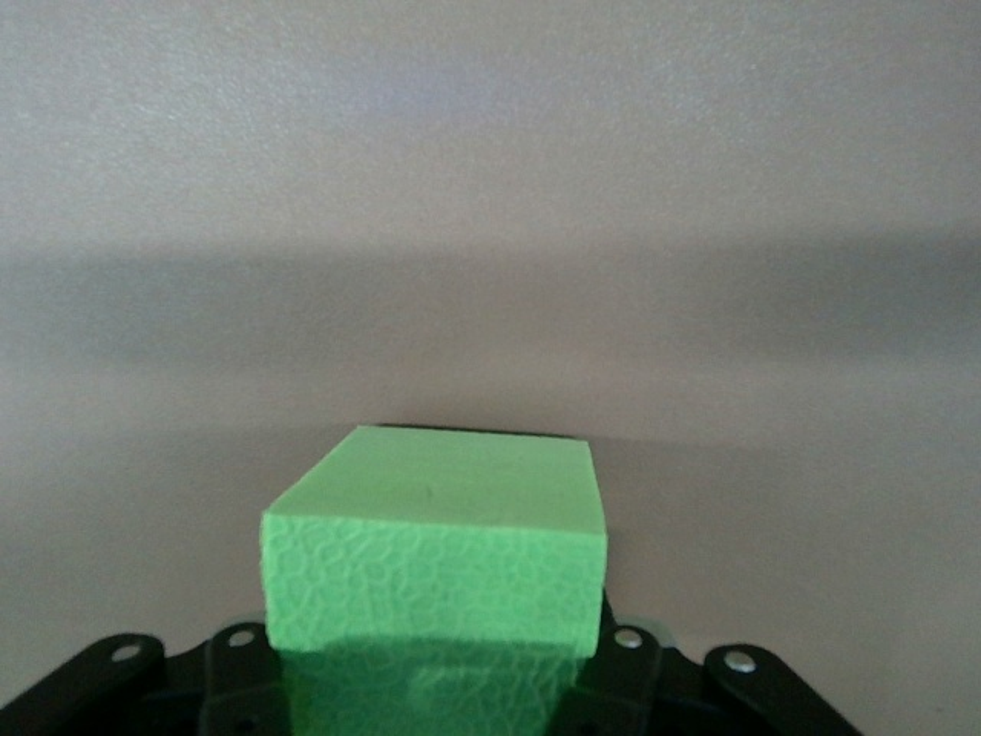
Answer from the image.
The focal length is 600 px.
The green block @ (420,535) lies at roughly 107 millimeters from the camera.
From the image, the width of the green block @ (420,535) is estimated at 62 millimeters.
